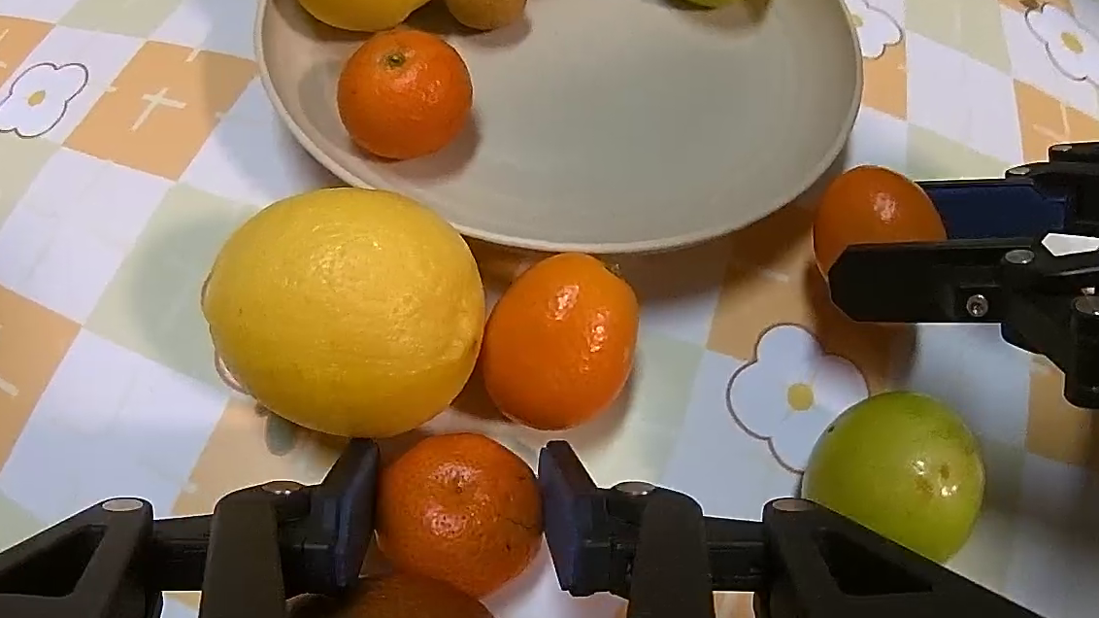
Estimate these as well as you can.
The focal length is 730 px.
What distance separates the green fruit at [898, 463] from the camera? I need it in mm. The camera sees the green fruit at [898, 463] at a depth of 127 mm.
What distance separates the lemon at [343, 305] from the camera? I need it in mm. The camera sees the lemon at [343, 305] at a depth of 141 mm.
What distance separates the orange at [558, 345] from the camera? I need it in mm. The camera sees the orange at [558, 345] at a depth of 155 mm.
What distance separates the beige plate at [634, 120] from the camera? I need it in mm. The camera sees the beige plate at [634, 120] at a depth of 218 mm.
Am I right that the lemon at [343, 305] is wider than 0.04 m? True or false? True
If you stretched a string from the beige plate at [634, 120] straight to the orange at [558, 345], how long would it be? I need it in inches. Between the beige plate at [634, 120] and the orange at [558, 345], the distance is 4 in.
